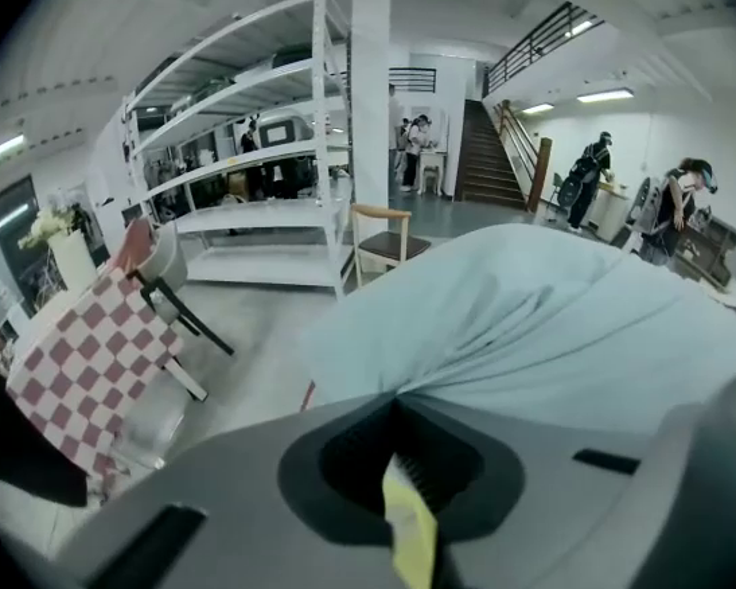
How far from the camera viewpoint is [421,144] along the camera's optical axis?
3.136 m

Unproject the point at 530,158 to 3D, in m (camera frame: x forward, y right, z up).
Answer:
(2.681, 2.982, 2.611)

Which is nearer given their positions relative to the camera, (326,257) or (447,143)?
(326,257)

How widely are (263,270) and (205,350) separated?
75.3 cm

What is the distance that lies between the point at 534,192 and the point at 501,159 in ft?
4.390

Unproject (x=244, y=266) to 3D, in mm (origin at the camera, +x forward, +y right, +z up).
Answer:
(1712, -1119, 246)

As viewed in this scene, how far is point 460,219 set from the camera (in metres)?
2.180

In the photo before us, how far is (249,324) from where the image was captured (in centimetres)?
135.6

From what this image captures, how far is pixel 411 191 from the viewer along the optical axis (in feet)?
12.112

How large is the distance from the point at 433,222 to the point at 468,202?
1.518 meters

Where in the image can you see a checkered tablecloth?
(94,342)

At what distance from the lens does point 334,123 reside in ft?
17.134

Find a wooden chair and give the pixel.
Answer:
(389, 236)

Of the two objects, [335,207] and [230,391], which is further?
[335,207]

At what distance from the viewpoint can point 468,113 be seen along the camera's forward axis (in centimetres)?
398.7

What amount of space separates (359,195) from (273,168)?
1280 mm

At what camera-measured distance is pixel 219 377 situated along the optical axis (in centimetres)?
102.3

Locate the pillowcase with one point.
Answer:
[550,331]

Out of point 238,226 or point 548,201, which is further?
point 548,201

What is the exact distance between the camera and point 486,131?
12.103 ft
